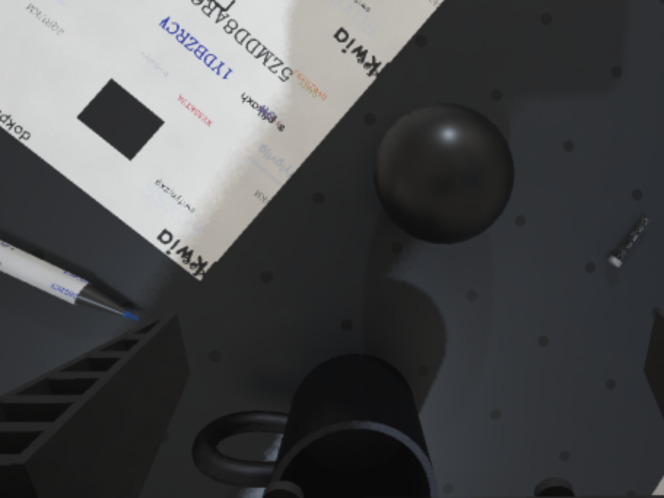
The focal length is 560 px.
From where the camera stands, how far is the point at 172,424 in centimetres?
31.6

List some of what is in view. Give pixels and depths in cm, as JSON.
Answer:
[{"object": "ball", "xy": [444, 173], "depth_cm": 22.8}, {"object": "mug", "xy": [337, 454], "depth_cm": 31.1}, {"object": "bolt", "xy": [628, 244], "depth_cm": 28.9}]

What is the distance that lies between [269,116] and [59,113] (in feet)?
0.325

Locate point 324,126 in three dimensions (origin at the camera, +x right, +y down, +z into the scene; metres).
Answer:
(-0.002, -0.064, 0.293)

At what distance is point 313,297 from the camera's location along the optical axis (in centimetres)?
30.5

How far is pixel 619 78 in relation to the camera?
0.283 m

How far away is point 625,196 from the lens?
0.291 metres

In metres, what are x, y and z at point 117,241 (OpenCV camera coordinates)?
(-0.104, -0.005, 0.305)

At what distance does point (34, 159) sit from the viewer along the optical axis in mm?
302

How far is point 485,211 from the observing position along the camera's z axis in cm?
23.7

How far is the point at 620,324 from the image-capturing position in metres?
0.300

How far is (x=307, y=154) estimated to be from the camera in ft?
0.969
